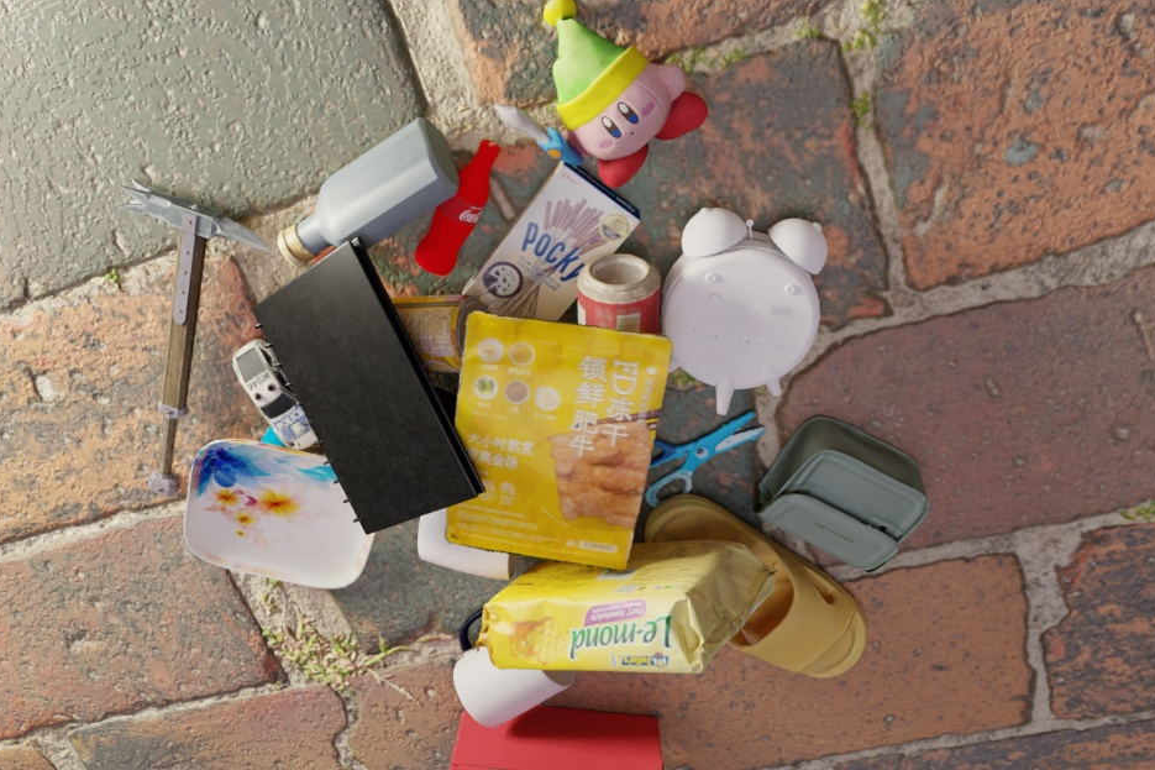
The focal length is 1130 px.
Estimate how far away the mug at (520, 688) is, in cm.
116.2
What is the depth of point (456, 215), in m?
0.932
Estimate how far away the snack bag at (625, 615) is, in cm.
100.7
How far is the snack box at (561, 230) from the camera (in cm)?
96.4
